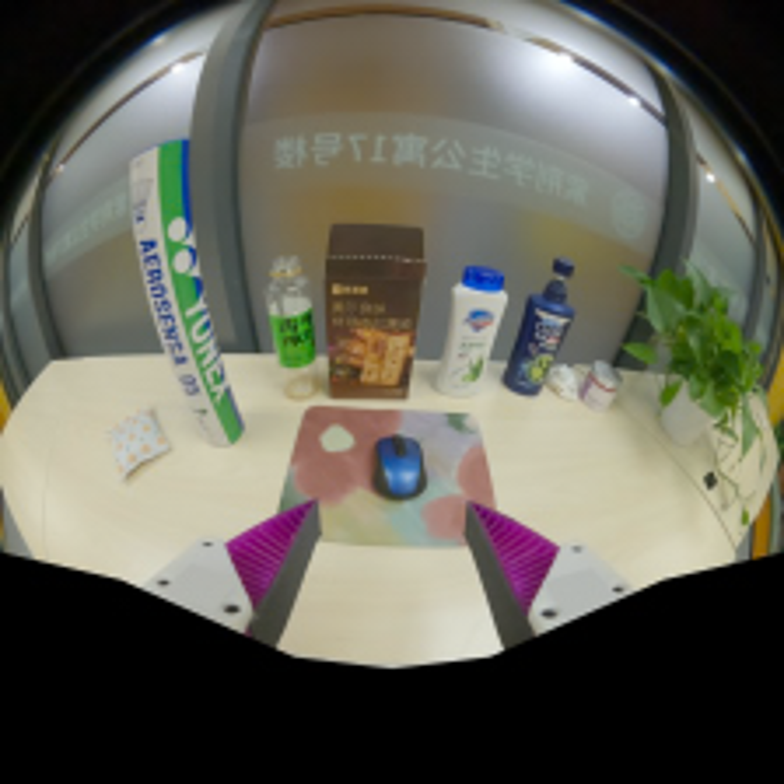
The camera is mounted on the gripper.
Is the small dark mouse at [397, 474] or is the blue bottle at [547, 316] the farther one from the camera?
The blue bottle.

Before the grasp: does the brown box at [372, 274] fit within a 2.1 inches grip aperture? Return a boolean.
False

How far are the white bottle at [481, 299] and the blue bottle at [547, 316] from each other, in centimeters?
11.4 centimeters.

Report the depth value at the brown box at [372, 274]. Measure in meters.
0.336 meters.

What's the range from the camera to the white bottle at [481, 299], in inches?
14.7 inches.

